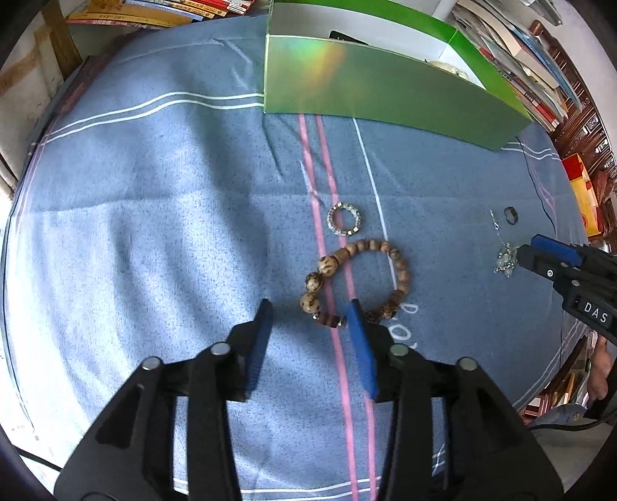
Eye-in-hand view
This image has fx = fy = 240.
How far off is the point at [491, 236] from whoever took this picture, in m? -> 0.173 m
How far off is the point at [248, 111] from whoever took this picture, in m? -> 0.167 m
How far off is the point at [176, 74] from whoever took this picture, in m? -> 0.167 m
How far off is the point at [166, 108] from whoever took this picture, in m? -> 0.154 m
How far off is the point at [230, 269] from whoever took this picture, in m? -> 0.133 m
How far off is the point at [211, 293] from whoever took this picture, in m? -> 0.129 m
The point at [352, 264] is how far from the camera, in m? -> 0.147 m
